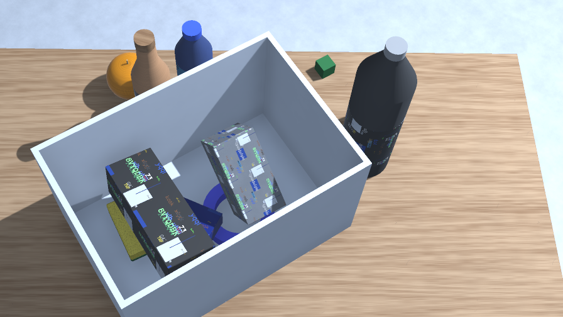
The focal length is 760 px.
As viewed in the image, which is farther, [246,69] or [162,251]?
[246,69]

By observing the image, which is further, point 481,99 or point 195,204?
point 481,99

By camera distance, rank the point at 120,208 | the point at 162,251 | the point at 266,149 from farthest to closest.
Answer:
1. the point at 266,149
2. the point at 120,208
3. the point at 162,251

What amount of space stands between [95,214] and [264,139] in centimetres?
30.5

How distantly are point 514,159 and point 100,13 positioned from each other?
168.0cm

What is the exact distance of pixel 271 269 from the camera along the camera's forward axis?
1166 millimetres

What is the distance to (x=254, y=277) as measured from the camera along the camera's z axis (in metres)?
1.150

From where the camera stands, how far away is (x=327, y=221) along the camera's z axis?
1.135 metres

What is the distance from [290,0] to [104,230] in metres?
1.600

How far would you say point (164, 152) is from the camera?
1.229 meters

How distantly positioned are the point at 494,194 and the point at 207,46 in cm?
53.2

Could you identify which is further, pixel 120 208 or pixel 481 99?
pixel 481 99

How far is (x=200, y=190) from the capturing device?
49.04 inches

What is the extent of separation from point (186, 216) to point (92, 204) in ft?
0.711

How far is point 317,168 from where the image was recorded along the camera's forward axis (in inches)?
47.78

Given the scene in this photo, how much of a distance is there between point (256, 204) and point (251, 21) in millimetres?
1540

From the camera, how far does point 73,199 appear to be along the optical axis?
1.179 metres

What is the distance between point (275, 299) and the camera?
1.170 meters

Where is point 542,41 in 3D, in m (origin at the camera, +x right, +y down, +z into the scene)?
(0.890, -0.397, 2.602)

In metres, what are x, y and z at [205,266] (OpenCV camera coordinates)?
(-0.098, 0.138, 0.979)

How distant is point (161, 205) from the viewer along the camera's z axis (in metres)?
1.094

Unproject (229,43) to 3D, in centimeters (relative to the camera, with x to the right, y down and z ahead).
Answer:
(-17.4, -38.0, 253.1)

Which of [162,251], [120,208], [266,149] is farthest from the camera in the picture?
[266,149]
